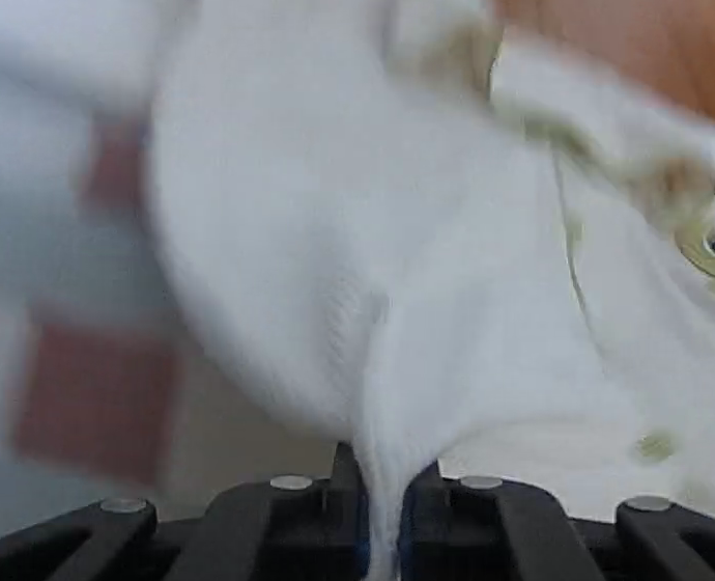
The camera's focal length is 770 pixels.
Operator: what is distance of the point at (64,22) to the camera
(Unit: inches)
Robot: 14.6 inches.
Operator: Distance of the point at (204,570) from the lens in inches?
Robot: 3.2 inches.
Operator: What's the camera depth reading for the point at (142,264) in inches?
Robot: 12.5 inches.
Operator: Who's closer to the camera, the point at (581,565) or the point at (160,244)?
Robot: The point at (581,565).
